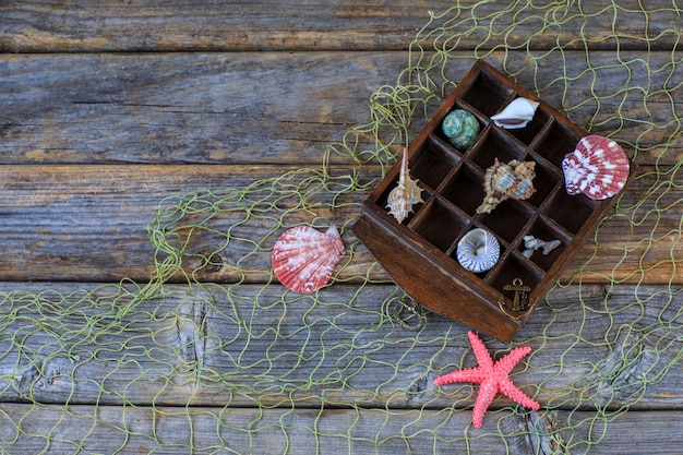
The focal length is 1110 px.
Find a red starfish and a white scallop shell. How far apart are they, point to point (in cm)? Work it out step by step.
Red starfish: pixel (490, 378), depth ≈ 86.2 cm
White scallop shell: pixel (307, 258), depth ≈ 89.0 cm
Difference across the image ≈ 17.0 cm
Depth difference = 89.0 - 86.2 = 2.8 cm
Distance = √(difference across the image² + depth difference²) = √(17.0² + 2.8²) = 17.2 cm
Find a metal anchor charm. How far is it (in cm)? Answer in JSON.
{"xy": [517, 300], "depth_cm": 83.3}
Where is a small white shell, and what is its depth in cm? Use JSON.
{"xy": [515, 114], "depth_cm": 85.1}
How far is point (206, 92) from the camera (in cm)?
93.5
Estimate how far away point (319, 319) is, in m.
0.896
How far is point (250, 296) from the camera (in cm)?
90.2
